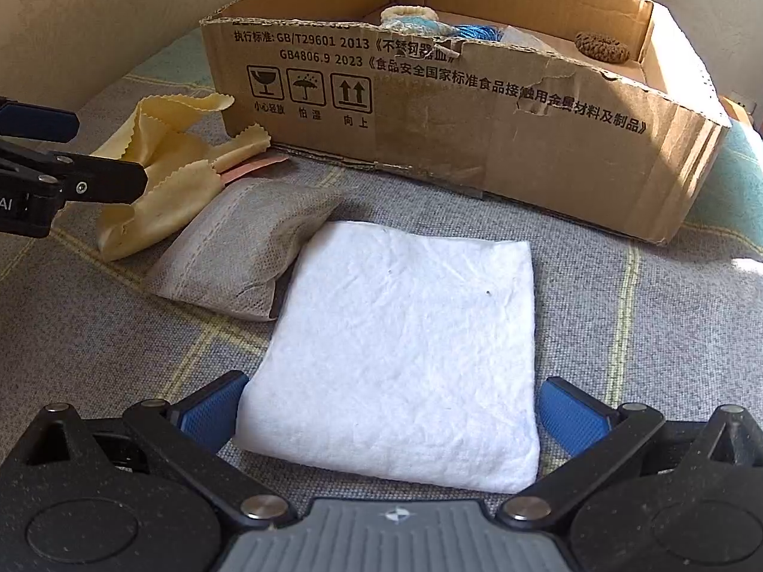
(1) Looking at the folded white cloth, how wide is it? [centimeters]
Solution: 9.5 centimetres
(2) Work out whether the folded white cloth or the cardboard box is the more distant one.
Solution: the cardboard box
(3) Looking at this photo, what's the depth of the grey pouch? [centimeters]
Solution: 16.7 centimetres
